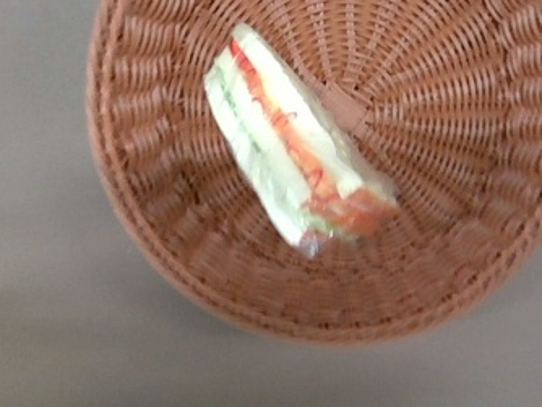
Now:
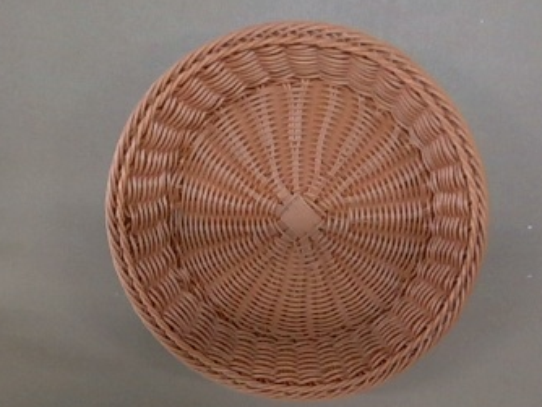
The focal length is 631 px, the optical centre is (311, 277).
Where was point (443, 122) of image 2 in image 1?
out of view
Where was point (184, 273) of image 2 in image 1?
[205, 209]
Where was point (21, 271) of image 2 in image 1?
[12, 242]
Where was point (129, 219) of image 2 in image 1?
[123, 152]
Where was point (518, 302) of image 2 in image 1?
out of view
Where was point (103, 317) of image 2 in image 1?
[119, 280]
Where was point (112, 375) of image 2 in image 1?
[145, 347]
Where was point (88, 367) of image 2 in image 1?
[115, 342]
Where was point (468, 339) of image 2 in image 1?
out of view
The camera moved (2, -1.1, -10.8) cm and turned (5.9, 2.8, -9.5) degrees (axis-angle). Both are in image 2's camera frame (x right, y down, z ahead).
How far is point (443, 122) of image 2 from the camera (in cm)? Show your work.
Match in image 1: out of view, so can't triangulate
Depth by eye ≈ 46.2 cm
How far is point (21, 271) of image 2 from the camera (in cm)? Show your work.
Match in image 1: (12, 242)
Lens distortion: small
With the camera's turn undone = (12, 242) rotated by (-5.9, -2.8, 9.5) degrees = (-20, 254)
Parallax in x = -20 − 21 = -41 px
Pixels from centre = -20 − 311 = -331 px
Depth = (focal length × move right − pixels from centre × move ahead) ÷ parallax = (631 × 2 − (-331) × (-10.8)) ÷ (-41) = (1262 − 3574.8) ÷ (-41) = -2312.8 ÷ (-41) = 56.4 cm
